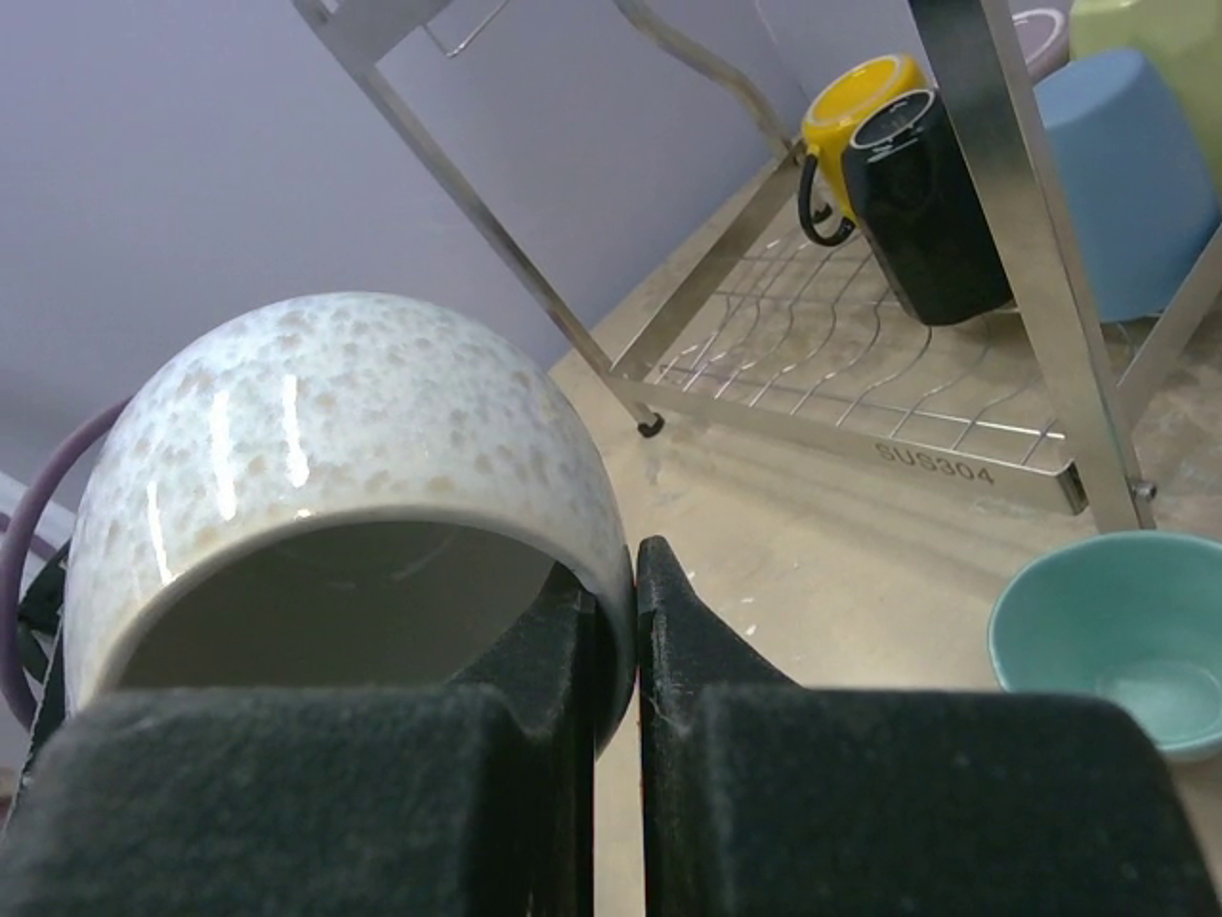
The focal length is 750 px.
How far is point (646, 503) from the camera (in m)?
0.59
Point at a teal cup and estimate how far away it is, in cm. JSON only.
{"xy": [1114, 619], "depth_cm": 30.1}
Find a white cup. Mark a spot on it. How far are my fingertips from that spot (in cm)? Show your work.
Where the fingertips would meet: pixel (617, 548), depth ≈ 15.0 cm
White cup: pixel (340, 491), depth ≈ 9.5 cm
Ahead = object depth - fingertip depth = 9.5 - 15.0 = -5.5 cm
Right of the fingertips ≈ -3.5 cm
Down from the fingertips ≈ -1.3 cm
Total distance = √(ahead² + right² + down²) = √((-5.5)² + (-3.5)² + (-1.3)²) = 6.6 cm
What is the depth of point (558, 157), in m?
0.80
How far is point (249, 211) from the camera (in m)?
0.71
